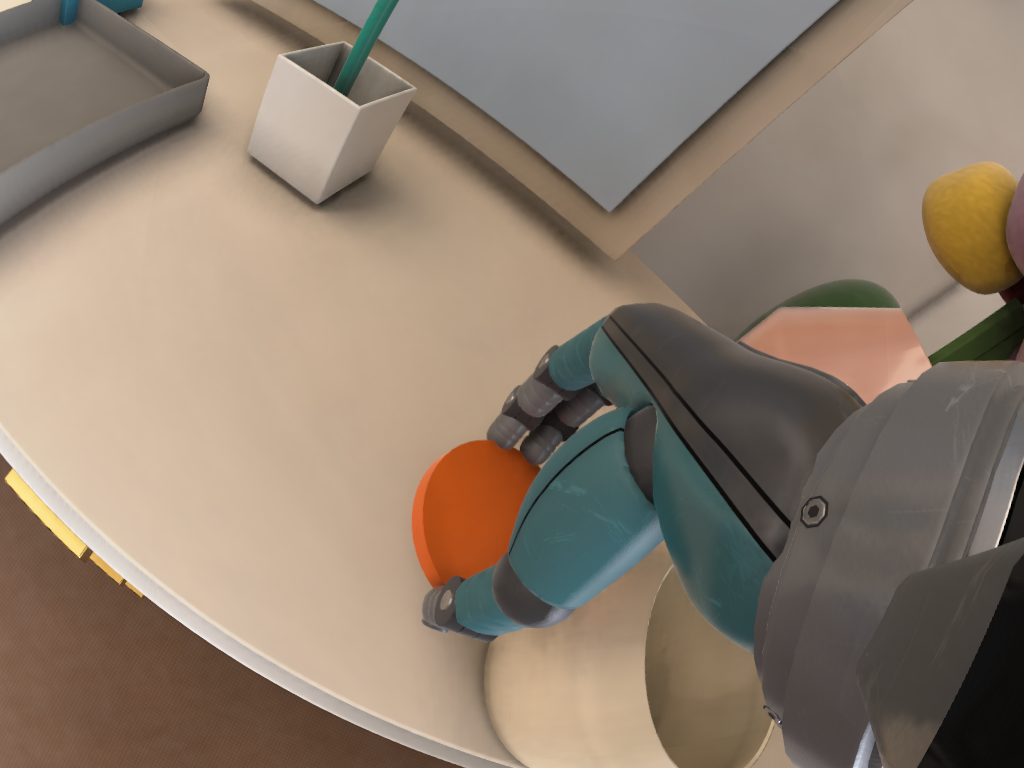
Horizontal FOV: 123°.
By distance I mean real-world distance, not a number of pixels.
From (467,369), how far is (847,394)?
9.91 inches

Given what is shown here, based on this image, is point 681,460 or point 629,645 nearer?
point 681,460

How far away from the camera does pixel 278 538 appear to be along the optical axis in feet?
0.617

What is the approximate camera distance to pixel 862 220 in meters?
0.680

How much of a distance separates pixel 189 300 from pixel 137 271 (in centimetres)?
3.7

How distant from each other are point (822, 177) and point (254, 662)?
3.253 ft

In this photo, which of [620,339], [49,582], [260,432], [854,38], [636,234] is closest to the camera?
[620,339]

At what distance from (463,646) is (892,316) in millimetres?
327

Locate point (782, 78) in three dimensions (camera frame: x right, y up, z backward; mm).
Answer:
(212, 239, -279)

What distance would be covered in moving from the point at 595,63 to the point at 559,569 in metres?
0.366

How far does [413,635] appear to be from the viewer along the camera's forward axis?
0.658 feet

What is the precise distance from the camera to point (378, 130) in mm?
284

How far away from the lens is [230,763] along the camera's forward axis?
1.853ft

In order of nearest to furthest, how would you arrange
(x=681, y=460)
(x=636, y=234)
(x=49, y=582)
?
(x=681, y=460)
(x=636, y=234)
(x=49, y=582)

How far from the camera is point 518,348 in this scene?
34.1 centimetres

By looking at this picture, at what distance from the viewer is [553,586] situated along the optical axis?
9.6 cm

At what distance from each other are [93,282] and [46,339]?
1.64 inches

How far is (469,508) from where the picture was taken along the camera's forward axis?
0.575 ft

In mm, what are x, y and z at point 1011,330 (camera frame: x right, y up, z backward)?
(335, 36, -193)

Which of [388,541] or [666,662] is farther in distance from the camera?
[666,662]

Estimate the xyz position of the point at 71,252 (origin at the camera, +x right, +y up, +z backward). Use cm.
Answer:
(-23.9, 7.1, -17.4)

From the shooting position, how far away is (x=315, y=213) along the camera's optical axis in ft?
0.955

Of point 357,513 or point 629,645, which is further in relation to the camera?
point 357,513
